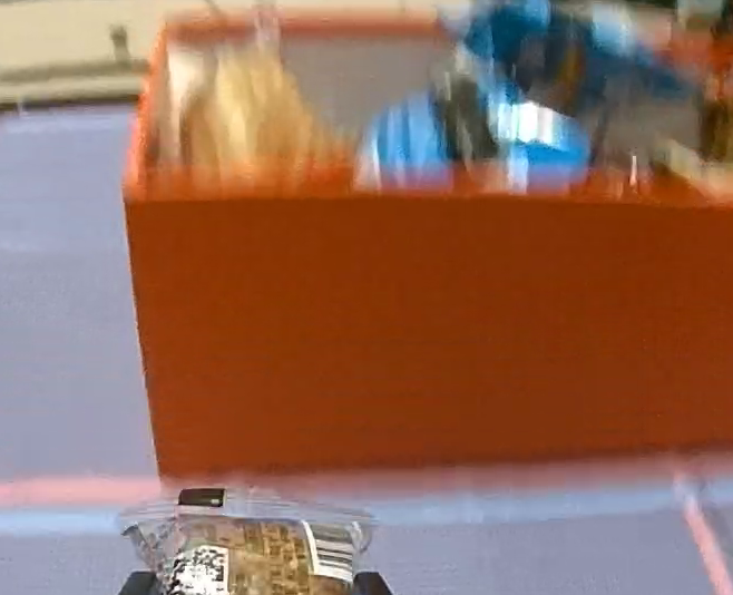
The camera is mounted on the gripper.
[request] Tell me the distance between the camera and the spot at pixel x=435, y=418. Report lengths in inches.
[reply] approx. 9.9in
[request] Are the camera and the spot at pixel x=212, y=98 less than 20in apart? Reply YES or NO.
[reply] YES
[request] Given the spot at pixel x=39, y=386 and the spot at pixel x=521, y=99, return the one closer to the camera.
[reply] the spot at pixel x=521, y=99
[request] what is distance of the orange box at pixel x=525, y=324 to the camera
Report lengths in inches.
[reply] approx. 9.3in
